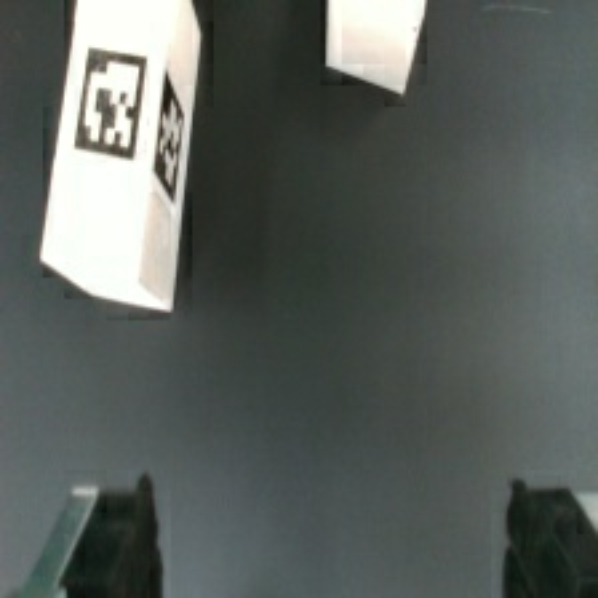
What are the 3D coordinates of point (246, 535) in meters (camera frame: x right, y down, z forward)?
(-0.019, 0.047, 0.145)

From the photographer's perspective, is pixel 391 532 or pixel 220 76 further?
pixel 220 76

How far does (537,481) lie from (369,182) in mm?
82

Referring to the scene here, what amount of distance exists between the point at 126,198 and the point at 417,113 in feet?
0.344

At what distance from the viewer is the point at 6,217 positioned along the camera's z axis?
16.1 cm

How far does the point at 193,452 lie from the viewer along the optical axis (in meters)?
0.149

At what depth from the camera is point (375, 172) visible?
0.158 m

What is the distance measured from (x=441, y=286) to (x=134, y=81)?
0.111 meters

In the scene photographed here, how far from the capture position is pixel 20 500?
0.149 metres

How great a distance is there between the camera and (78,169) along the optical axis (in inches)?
5.13

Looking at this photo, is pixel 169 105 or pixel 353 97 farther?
pixel 353 97

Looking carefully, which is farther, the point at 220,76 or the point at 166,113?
the point at 220,76

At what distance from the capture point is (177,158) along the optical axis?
15.0 centimetres

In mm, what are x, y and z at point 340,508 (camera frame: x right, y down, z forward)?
(13, 41, 145)

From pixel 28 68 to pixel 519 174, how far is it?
19.2cm

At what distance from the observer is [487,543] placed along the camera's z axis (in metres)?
0.142

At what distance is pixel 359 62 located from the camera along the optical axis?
0.158 metres

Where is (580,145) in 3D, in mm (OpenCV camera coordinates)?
(103, -31, 157)

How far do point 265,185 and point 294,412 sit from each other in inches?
1.94

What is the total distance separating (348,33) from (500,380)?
87mm

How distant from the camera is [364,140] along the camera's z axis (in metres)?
0.160
